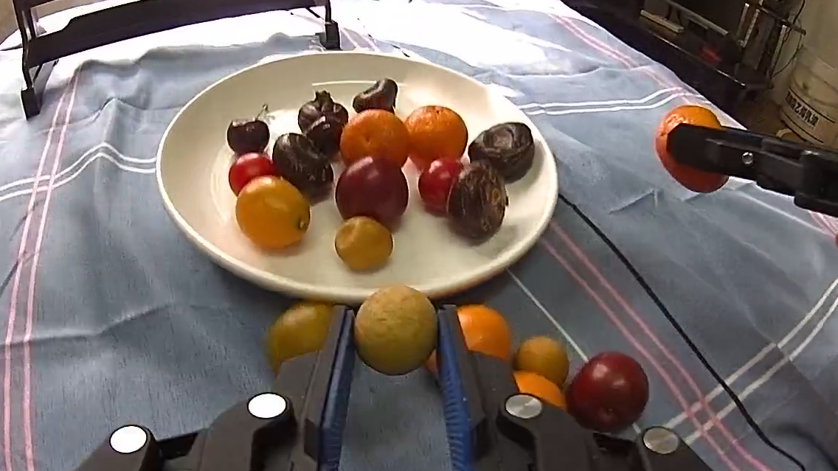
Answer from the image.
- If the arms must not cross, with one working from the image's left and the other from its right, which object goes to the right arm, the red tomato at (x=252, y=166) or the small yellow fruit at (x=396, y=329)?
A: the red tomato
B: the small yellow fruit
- B
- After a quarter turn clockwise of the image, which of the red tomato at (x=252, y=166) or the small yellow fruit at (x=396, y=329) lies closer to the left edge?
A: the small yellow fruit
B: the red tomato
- A
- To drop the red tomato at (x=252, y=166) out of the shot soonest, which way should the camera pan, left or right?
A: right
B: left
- A
